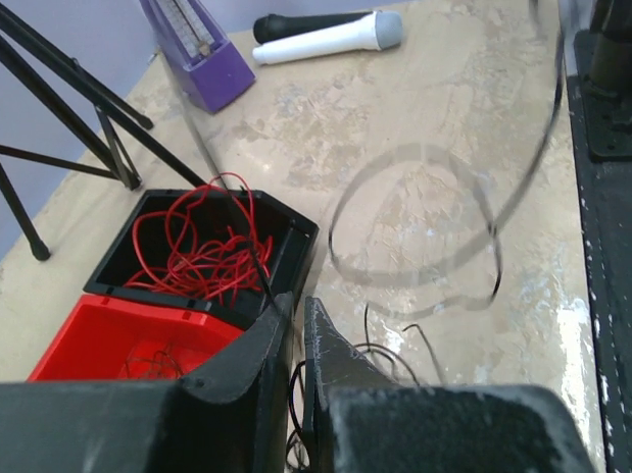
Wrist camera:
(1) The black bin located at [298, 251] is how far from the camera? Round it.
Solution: 14in.
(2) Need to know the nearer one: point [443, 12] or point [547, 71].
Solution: Point [547, 71].
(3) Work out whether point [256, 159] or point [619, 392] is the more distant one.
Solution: Point [256, 159].
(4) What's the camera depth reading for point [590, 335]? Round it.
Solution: 11in.
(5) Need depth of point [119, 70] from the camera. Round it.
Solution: 30in.
